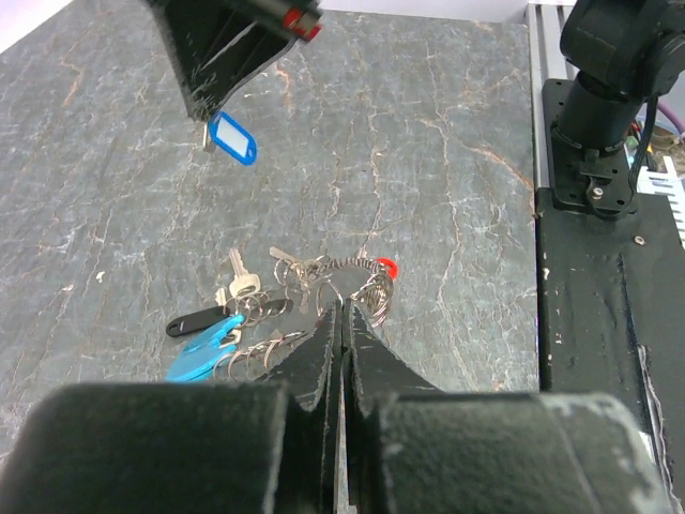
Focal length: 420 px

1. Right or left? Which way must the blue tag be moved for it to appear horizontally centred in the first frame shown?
Right
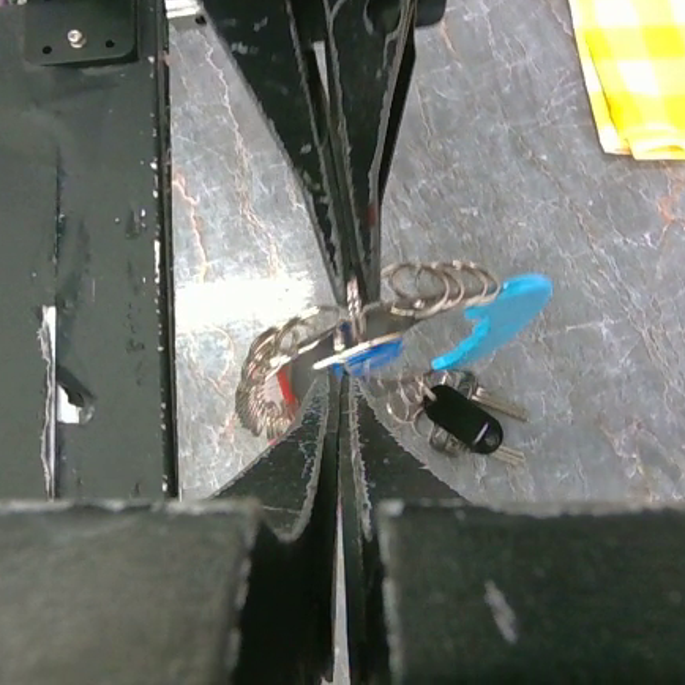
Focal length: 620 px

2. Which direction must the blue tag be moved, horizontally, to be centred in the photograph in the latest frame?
Left
